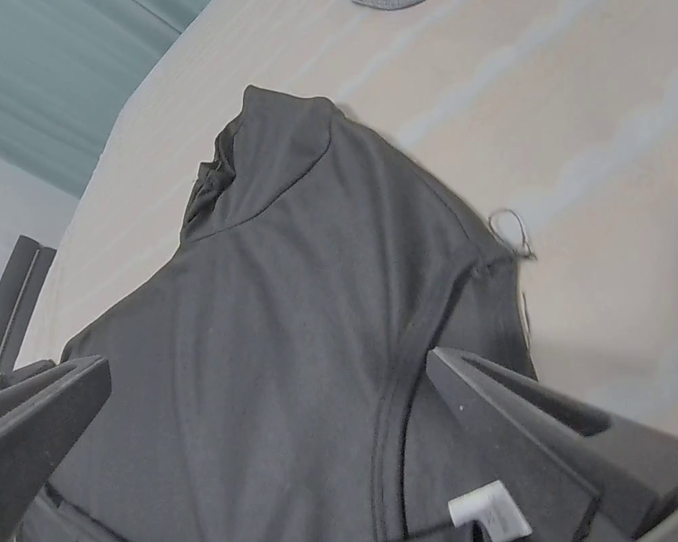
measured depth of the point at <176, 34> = 47.3 inches
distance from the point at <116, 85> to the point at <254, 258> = 71.3 inches
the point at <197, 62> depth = 23.4 inches
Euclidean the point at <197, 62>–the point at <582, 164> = 28.2 inches
